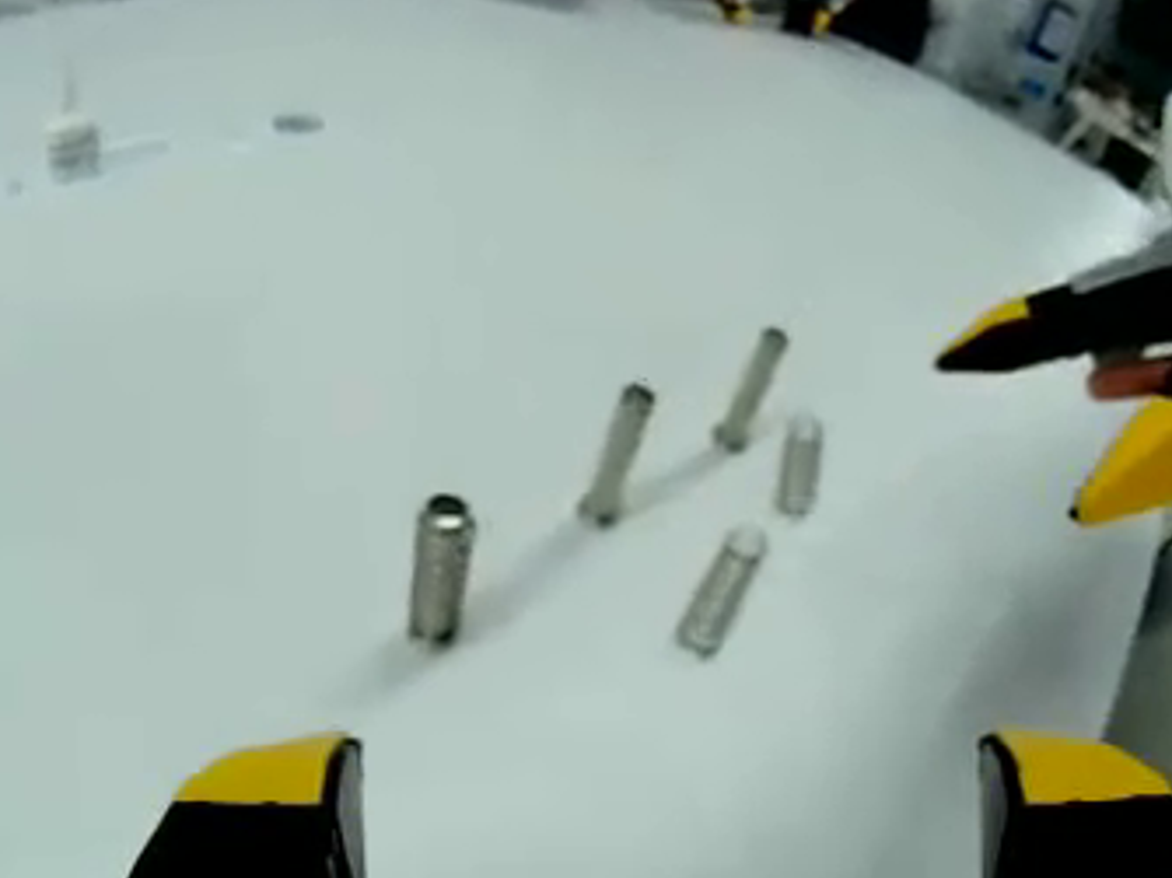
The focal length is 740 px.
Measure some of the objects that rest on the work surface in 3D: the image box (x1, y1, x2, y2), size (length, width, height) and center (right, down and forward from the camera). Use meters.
- metal cylinder: [409, 493, 476, 644]; [0.014, 0.010, 0.058]; [-0.041, 0.041, 0.203] m
- metal cylinder: [577, 381, 654, 528]; [0.013, 0.008, 0.057]; [0.010, 0.010, 0.253] m

